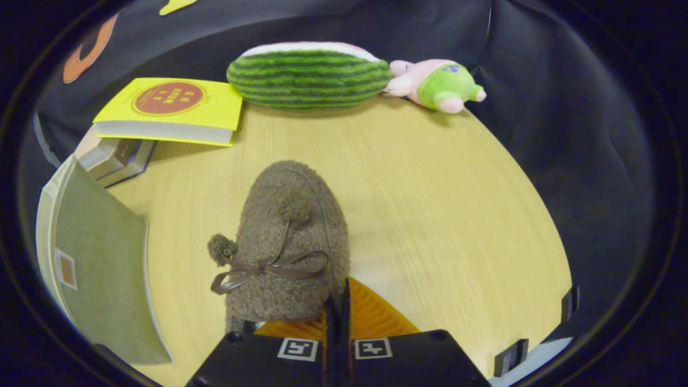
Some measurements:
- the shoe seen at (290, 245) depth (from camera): 12 cm
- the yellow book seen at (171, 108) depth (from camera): 23 cm
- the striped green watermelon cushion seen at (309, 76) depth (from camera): 28 cm
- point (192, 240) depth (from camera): 21 cm
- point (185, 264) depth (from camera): 19 cm
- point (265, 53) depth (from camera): 25 cm
